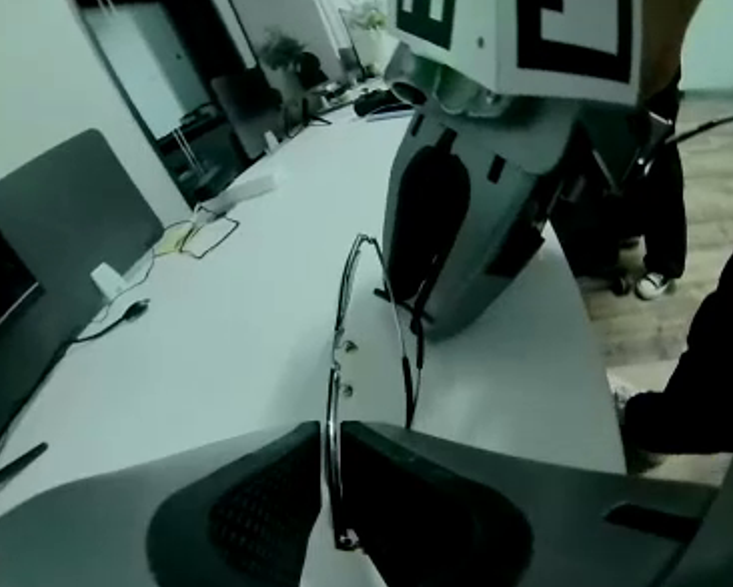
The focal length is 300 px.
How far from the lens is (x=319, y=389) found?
7.42 inches

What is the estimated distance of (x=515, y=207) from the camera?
0.108 meters

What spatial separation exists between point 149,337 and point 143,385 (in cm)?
7.7

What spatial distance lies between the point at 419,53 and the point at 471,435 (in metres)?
0.170

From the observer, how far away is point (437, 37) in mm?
79

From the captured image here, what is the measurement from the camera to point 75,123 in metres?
0.478

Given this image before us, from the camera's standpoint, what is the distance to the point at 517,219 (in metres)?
0.112

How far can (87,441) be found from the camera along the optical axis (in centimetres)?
20.0

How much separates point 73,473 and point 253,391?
202mm

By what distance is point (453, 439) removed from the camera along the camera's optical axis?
14.3 centimetres

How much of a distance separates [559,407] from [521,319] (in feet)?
0.193

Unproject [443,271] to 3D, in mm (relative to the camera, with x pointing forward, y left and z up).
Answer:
(143, -37, 10)

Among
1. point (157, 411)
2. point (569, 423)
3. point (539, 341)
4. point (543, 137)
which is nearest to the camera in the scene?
point (543, 137)

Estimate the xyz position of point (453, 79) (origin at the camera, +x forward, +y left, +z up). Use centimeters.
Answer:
(10.6, -3.7, 8.6)

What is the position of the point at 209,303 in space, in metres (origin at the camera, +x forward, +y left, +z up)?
(0.304, 0.172, -0.012)

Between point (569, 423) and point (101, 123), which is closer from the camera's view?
point (569, 423)

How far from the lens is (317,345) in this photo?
0.217 meters

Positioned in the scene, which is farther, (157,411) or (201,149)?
(201,149)

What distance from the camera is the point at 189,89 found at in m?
1.078

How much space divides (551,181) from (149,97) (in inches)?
55.81

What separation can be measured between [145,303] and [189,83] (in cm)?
133.7

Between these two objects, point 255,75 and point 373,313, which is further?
point 255,75

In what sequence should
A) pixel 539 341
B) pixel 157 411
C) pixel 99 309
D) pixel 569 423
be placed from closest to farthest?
pixel 569 423 < pixel 539 341 < pixel 157 411 < pixel 99 309
